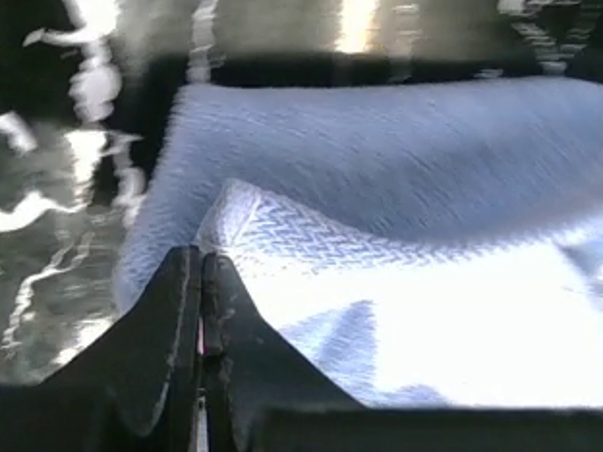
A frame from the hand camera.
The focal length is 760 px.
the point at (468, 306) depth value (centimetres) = 21.4
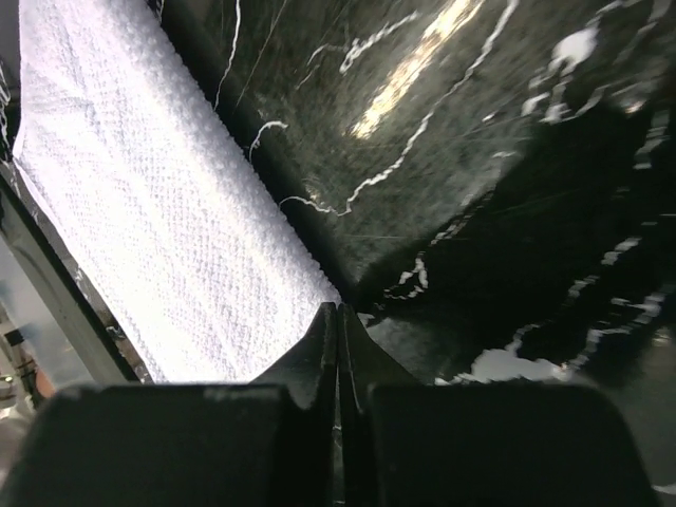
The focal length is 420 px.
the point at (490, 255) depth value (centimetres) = 11.2
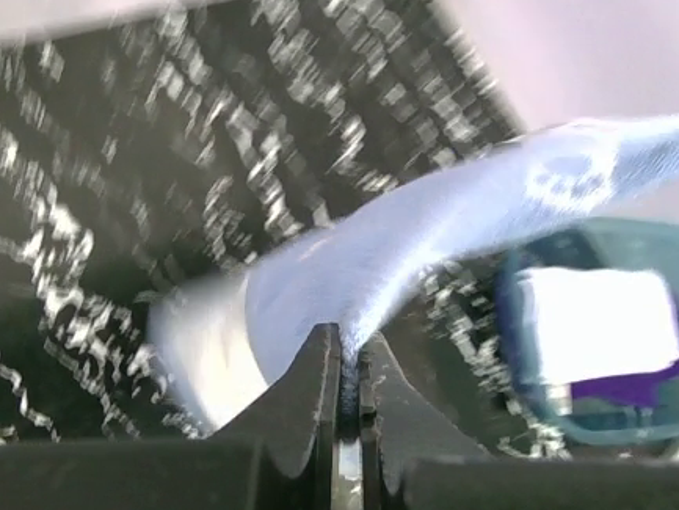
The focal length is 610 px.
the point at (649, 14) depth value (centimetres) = 71.1
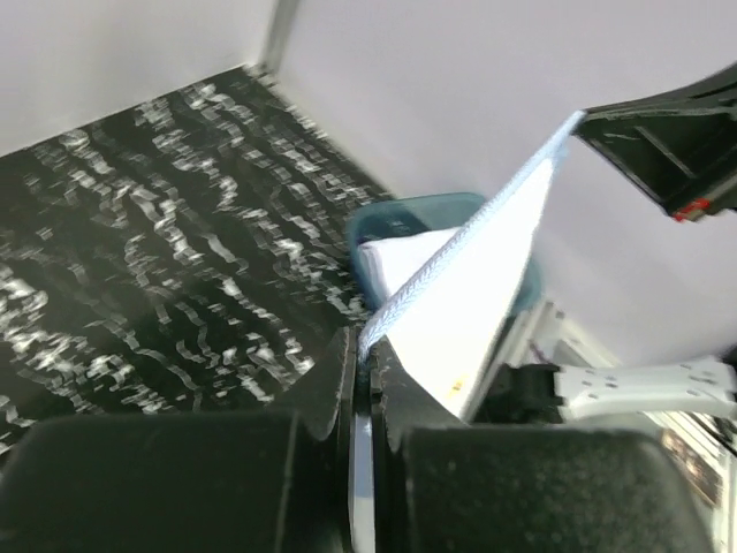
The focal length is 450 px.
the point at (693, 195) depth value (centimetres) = 27.7
